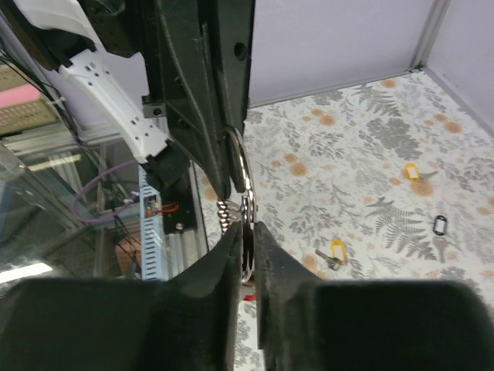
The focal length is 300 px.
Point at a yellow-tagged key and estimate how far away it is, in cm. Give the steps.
Pixel: (338, 251)
Endpoints: (337, 239), (340, 260)
Apparent size = √((340 − 337)² + (260 − 239)²) = 21 px
Physical size ≈ 4.0 cm
Depth = focal length × physical size ÷ apparent size = 300 × 4.0 ÷ 21 = 57.1 cm
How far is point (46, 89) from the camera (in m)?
0.711
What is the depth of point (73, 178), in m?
0.751
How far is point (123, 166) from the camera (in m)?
0.750
